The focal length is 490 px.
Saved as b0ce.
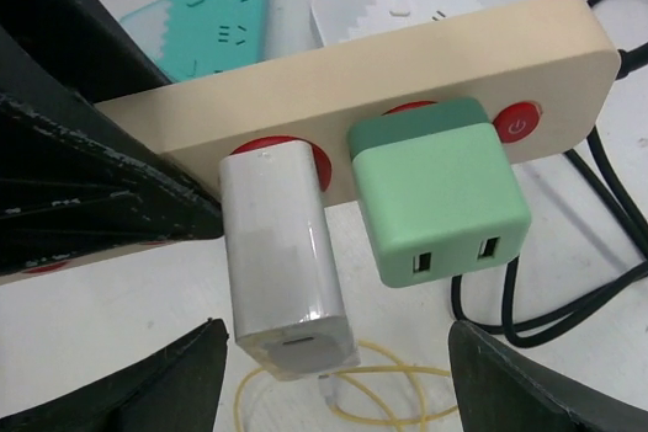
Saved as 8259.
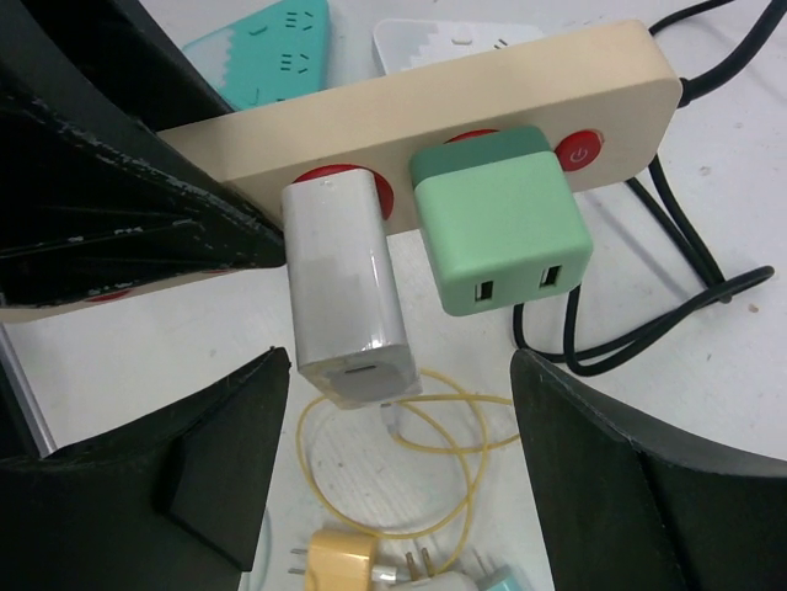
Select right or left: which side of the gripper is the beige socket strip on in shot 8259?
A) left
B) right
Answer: B)
